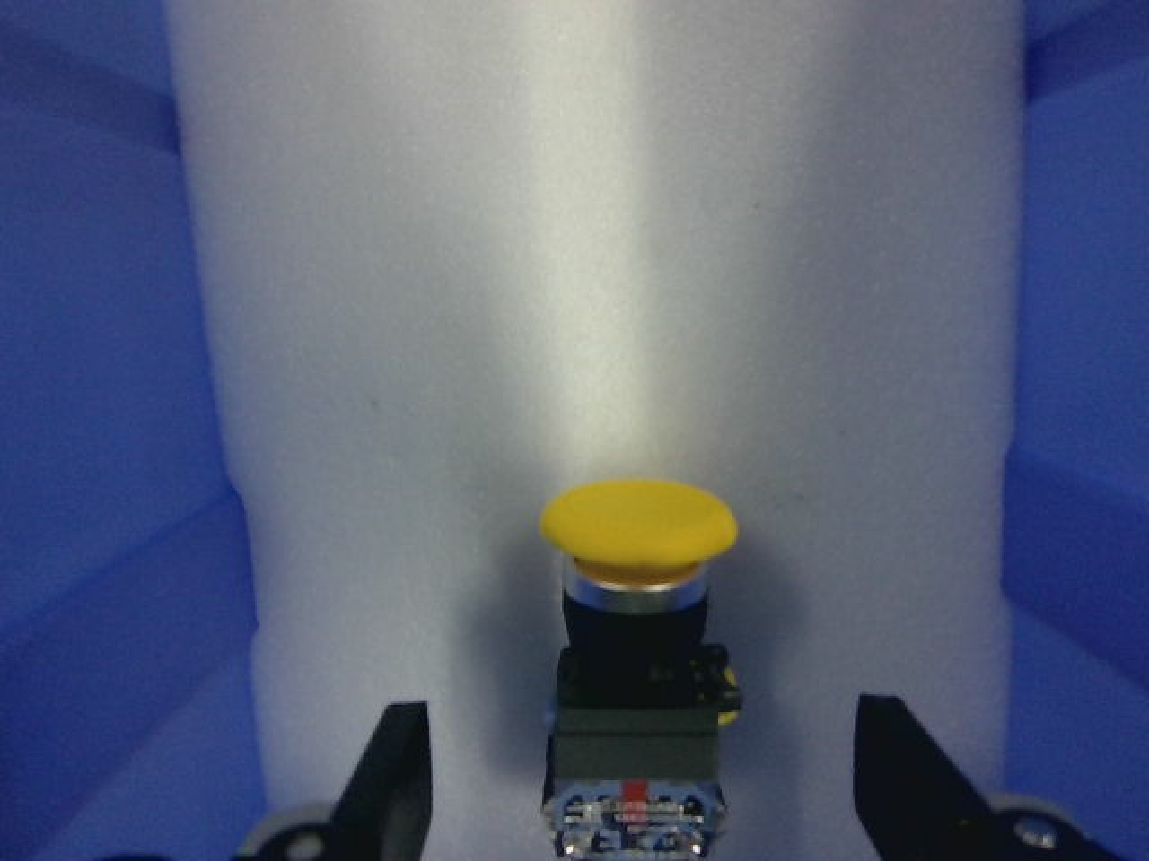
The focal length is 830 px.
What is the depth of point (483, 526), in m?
0.188
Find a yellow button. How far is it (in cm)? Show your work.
Pixel: (656, 524)
Endpoints: (541, 524), (735, 524)
Size in the image = 735 - 541 = 194 px
Actual size: about 4.1 cm
Depth = focal length * actual size / size in the image = 830 * 4.1 / 194 = 17.5 cm
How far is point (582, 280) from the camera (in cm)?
17.8
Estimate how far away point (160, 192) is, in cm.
16.1
